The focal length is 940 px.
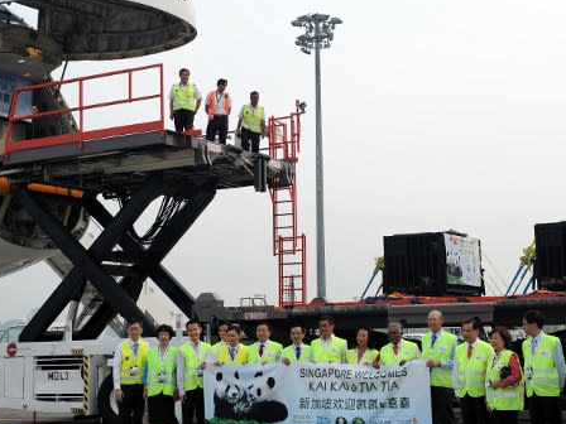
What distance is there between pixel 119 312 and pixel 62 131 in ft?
13.6

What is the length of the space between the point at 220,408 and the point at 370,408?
2007 mm

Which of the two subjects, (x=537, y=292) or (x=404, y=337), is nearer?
(x=537, y=292)

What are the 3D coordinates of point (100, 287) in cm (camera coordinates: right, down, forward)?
(-302, 124, 1568)

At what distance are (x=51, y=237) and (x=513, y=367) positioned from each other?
359 inches

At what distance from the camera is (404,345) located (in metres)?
11.0

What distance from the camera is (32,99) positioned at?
17580 millimetres

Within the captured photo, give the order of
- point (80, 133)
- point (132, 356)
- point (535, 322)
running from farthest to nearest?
point (80, 133)
point (132, 356)
point (535, 322)

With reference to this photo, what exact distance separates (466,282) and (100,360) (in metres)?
6.15

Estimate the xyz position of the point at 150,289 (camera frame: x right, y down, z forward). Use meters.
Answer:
(-3.04, 1.79, 21.79)

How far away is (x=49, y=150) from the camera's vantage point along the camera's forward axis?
15292 mm

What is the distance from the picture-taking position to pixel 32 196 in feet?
53.2

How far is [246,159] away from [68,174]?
9.84ft

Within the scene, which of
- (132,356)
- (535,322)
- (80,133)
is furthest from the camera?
(80,133)

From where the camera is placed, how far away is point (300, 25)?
34.0 metres

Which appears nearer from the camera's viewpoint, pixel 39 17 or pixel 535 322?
pixel 535 322

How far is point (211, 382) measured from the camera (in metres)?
12.0

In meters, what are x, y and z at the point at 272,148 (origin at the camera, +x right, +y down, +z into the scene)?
(-0.19, -1.16, 16.99)

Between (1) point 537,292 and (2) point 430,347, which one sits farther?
(1) point 537,292

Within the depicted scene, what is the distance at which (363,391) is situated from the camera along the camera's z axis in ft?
36.2

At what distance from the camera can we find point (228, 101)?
15.8m

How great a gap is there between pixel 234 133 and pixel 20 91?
3.68 meters

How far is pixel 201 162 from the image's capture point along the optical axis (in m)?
14.7
